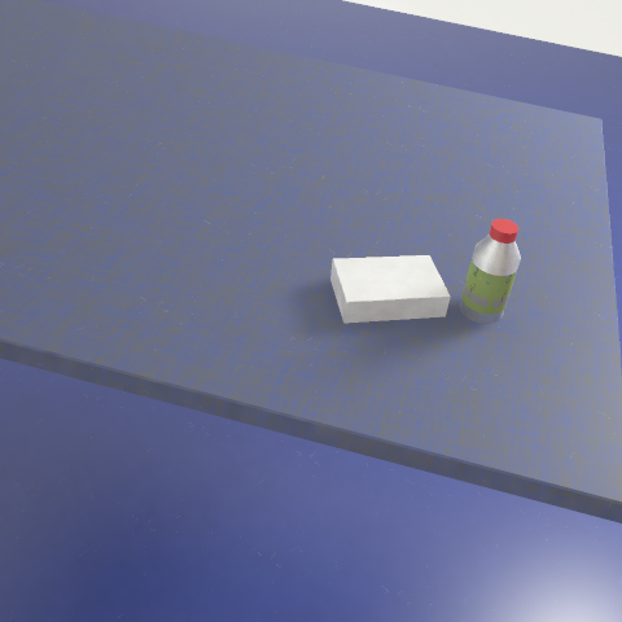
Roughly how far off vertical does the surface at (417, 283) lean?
around 90 degrees

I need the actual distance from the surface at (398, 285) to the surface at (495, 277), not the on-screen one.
around 11.2 cm

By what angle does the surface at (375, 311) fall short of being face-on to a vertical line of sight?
around 90 degrees

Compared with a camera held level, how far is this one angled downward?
around 40 degrees

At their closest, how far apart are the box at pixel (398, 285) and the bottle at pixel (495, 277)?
around 2.3 cm

